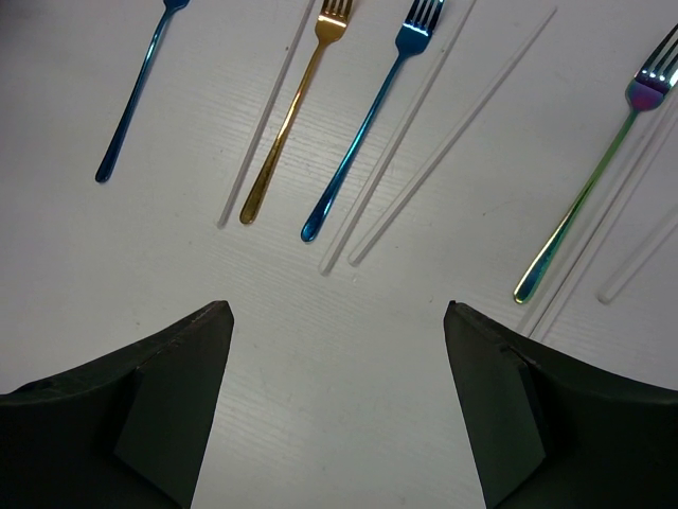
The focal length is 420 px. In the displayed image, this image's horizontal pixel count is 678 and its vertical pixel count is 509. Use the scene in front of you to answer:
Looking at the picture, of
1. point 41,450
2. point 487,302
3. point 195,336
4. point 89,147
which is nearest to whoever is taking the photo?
point 41,450

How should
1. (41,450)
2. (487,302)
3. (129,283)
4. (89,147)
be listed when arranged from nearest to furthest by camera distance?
(41,450)
(487,302)
(129,283)
(89,147)

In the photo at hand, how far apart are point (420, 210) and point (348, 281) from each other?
7.0 cm

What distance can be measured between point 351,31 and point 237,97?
0.329 feet

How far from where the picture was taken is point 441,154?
0.29m

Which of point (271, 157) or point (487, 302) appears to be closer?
point (487, 302)

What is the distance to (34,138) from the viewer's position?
35.3 cm

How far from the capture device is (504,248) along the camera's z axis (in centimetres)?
27.7

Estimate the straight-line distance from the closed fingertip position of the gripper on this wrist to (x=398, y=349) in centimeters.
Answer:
14.4

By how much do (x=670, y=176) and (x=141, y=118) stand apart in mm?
385

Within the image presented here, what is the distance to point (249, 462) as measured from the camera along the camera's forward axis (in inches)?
11.27

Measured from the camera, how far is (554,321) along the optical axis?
0.27 m

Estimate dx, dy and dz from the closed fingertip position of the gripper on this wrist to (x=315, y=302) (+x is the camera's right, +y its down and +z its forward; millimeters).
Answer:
(-14, 14, 145)

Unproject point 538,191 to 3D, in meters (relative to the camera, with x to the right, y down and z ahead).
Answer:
(0.136, -0.041, 0.278)

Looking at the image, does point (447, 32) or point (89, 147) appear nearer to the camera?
point (447, 32)

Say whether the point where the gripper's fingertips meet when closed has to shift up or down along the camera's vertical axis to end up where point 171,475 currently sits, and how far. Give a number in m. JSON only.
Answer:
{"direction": "down", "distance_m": 0.032}

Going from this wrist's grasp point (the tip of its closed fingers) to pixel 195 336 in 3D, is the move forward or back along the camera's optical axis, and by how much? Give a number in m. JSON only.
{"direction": "back", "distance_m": 0.036}

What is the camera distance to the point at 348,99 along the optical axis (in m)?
0.31

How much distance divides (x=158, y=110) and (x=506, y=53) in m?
0.27

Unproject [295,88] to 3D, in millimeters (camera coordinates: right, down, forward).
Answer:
(-31, -125, 318)

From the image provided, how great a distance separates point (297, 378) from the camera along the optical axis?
28.9 cm

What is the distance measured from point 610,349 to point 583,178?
0.11 m

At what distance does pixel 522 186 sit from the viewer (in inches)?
11.02

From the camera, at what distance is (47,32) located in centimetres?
36.5

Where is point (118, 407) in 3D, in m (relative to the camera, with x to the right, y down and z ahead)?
(-0.039, 0.028, 0.075)

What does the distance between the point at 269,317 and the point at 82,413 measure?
0.767ft
